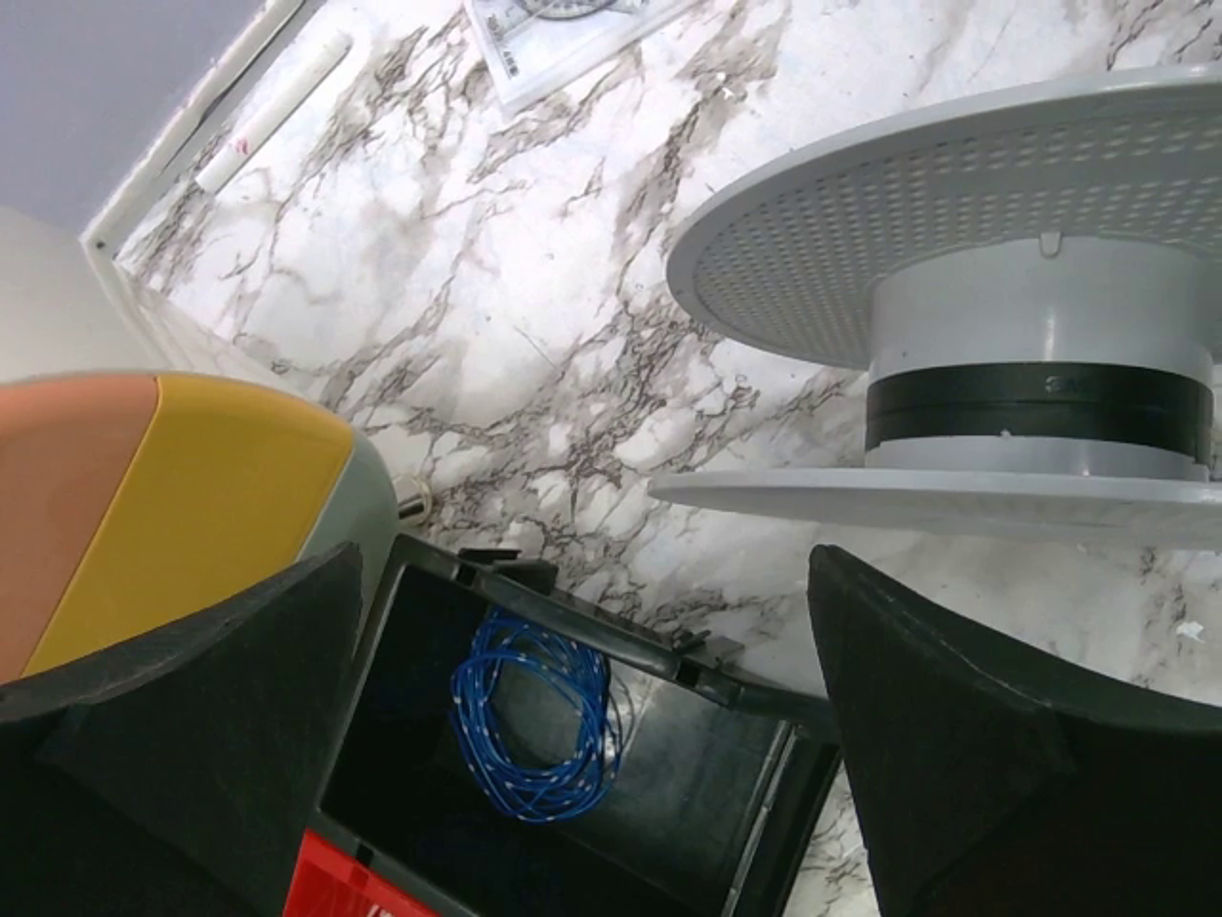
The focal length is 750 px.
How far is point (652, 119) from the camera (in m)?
0.359
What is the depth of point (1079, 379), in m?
0.162
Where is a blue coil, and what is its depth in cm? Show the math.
Location: (562, 791)
Endpoints: (450, 688), (620, 763)
Size in pixels = √((620 - 450)² + (763 - 688)²) = 186 px
Actual size ≈ 8.4 cm
Depth = focal length × actual size / size in pixels = 750 × 8.4 / 186 = 33.9 cm
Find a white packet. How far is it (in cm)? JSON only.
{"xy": [537, 42], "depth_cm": 38.3}
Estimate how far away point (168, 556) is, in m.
0.230
